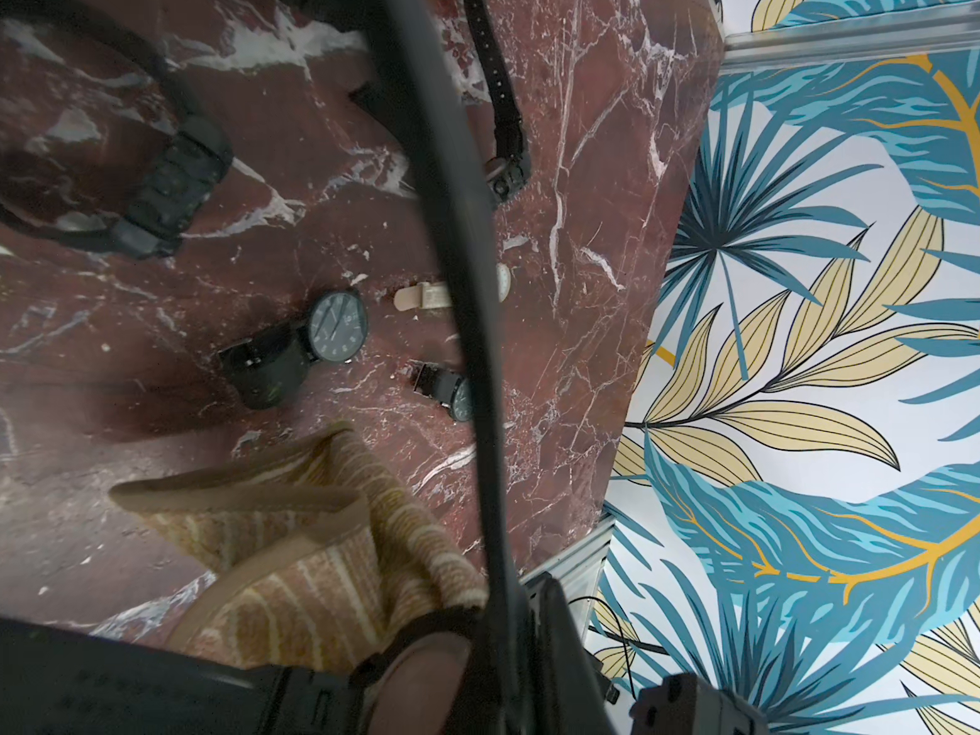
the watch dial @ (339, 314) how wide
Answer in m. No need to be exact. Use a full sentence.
The watch dial @ (339, 314) is roughly 0.04m across.
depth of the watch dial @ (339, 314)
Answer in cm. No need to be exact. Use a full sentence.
The watch dial @ (339, 314) lies at roughly 24cm from the camera.
